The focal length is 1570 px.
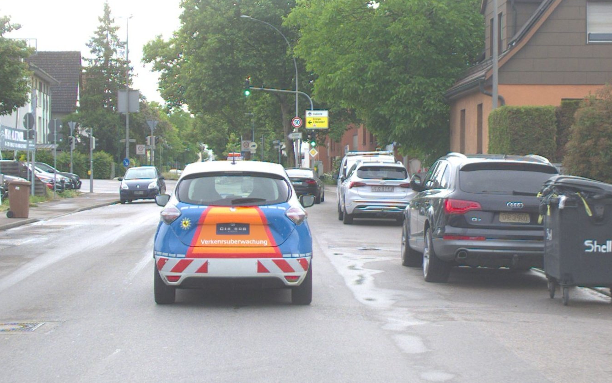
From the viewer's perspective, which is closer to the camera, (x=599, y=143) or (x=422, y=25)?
(x=599, y=143)

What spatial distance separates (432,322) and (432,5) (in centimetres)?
3491

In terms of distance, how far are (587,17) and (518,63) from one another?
2.25 metres

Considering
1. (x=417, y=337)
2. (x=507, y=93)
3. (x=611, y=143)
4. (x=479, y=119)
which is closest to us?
(x=417, y=337)

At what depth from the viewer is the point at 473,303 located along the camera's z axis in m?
18.4

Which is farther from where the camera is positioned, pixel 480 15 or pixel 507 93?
pixel 480 15

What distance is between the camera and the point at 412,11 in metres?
51.2

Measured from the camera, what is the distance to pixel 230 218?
52.3ft

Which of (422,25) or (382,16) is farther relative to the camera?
(382,16)

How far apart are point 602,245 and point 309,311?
11.9ft

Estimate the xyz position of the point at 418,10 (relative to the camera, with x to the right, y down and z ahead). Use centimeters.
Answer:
(367, -585, 5096)

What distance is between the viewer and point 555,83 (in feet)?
139

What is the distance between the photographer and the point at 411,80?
2025 inches

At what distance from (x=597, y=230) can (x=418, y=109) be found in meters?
33.7

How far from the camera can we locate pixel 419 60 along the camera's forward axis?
51358mm

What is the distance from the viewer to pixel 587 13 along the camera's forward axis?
42.4 meters

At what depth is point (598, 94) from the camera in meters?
42.4

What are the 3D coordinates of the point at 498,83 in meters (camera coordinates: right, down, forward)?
(5.18, -2.88, 42.31)

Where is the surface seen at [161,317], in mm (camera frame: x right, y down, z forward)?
(-1471, 1269, 15917)

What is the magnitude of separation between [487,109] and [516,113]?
310 inches

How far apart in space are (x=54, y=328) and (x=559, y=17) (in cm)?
2939

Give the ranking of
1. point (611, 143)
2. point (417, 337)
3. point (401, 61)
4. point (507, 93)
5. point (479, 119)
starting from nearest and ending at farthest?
point (417, 337), point (611, 143), point (507, 93), point (479, 119), point (401, 61)

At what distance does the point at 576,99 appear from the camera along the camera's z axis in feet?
139
